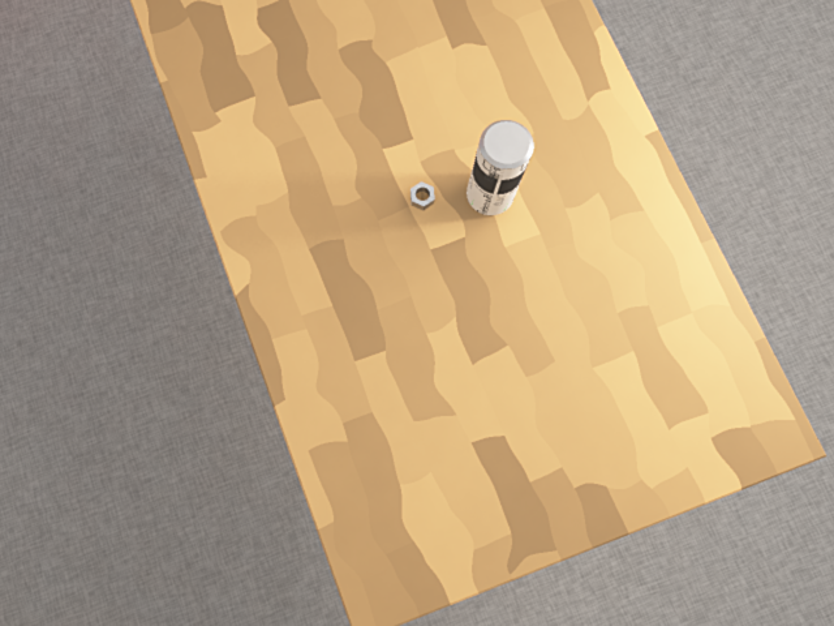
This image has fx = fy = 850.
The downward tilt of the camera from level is 75 deg.
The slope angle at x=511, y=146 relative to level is 0 deg.
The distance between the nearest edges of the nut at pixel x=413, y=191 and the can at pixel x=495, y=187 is 3.7 centimeters.
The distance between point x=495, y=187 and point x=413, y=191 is 11.1 centimeters.
